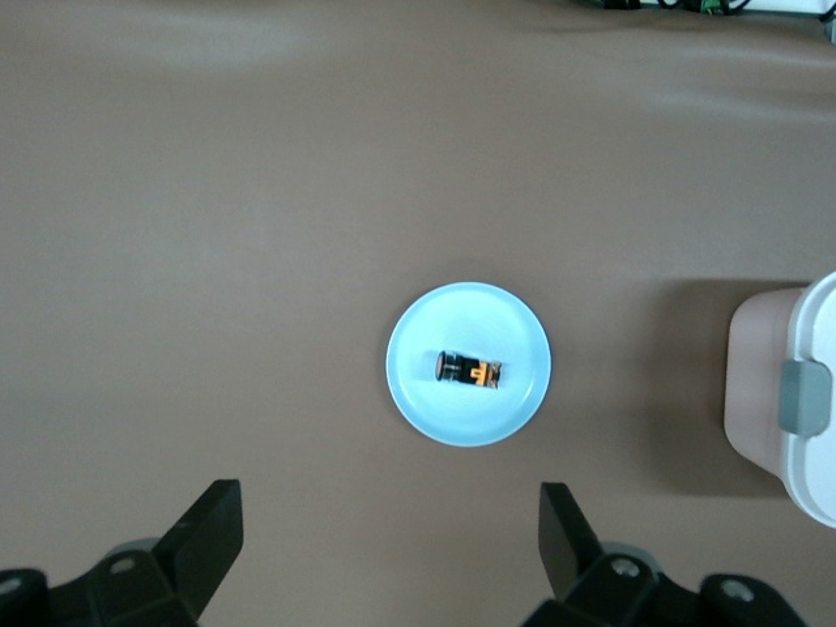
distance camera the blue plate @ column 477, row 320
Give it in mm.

approx. 583 mm

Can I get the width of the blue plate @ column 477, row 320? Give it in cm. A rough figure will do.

approx. 19 cm

